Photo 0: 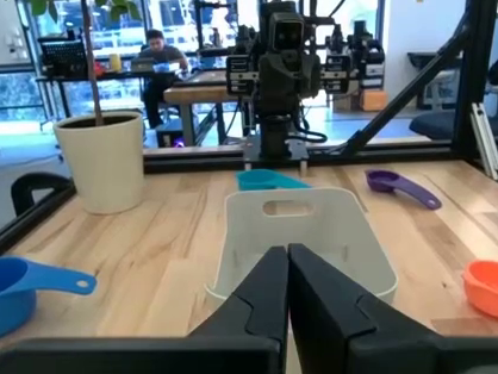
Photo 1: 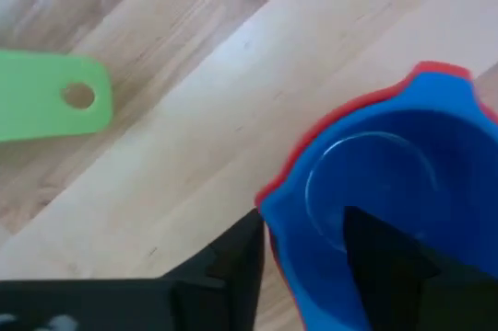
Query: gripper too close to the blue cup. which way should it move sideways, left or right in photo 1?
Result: left
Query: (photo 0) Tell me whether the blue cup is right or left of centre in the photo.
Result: left
